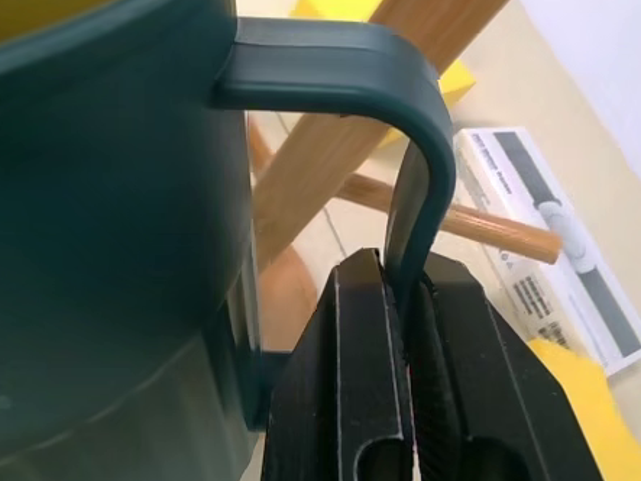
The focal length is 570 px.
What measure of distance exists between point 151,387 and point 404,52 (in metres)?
0.06

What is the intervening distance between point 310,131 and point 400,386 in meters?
0.11

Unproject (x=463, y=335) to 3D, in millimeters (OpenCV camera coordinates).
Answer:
(18, 12, 70)

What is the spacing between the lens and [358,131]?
0.16m

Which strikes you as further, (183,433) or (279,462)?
(183,433)

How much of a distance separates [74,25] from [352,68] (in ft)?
0.10

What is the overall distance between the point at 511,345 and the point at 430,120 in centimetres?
2.9

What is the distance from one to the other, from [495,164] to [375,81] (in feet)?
1.18

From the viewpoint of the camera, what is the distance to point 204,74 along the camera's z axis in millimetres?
62

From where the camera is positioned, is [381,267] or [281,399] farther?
[381,267]

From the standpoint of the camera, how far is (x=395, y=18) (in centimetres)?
13.3

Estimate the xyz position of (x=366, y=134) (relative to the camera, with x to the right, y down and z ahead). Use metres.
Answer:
(0.013, -0.029, 0.156)

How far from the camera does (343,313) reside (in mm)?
74

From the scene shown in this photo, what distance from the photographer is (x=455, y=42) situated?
13.5 cm

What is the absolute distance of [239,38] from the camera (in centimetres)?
6.9

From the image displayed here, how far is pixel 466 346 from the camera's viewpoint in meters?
0.07

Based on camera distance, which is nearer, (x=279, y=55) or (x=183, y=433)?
(x=279, y=55)

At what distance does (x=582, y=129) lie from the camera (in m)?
0.55

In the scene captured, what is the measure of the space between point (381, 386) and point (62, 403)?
0.04 metres

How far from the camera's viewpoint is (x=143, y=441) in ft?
0.28

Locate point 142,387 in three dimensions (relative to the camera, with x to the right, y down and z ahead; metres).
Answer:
(-0.024, 0.020, 0.077)
